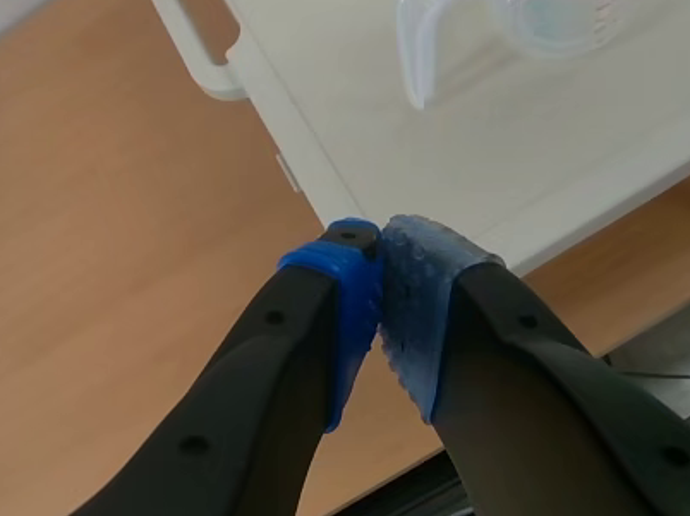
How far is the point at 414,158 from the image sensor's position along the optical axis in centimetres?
36.4

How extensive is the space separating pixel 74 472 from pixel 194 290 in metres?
0.195

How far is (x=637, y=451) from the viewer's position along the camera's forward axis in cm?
6.6

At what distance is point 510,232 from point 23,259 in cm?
55.1

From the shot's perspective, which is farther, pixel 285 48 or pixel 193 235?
pixel 193 235

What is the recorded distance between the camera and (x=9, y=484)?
620 mm

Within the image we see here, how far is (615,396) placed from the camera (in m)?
0.074

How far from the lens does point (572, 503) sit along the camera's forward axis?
0.074 m

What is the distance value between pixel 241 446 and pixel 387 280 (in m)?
0.058

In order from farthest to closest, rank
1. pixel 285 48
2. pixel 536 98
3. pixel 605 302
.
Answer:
pixel 605 302
pixel 285 48
pixel 536 98

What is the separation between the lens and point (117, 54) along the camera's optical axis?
2.447ft

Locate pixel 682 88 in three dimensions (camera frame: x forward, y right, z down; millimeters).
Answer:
(335, 167, -84)

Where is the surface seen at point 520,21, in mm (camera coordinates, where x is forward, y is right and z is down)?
(353, 92, -125)

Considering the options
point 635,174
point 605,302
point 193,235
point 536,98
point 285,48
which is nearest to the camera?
point 635,174

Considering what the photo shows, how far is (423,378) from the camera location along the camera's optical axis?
114 mm

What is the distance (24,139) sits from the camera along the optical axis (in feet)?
2.450

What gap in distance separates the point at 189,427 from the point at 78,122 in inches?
29.03

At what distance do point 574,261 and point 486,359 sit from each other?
47.7 centimetres

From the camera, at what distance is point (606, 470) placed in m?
0.067

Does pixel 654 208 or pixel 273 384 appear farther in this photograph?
pixel 654 208

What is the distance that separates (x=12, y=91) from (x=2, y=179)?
0.117m

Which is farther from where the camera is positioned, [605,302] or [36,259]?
[36,259]

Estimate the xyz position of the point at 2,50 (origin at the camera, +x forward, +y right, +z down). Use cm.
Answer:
(80.8, -42.6, -25.8)
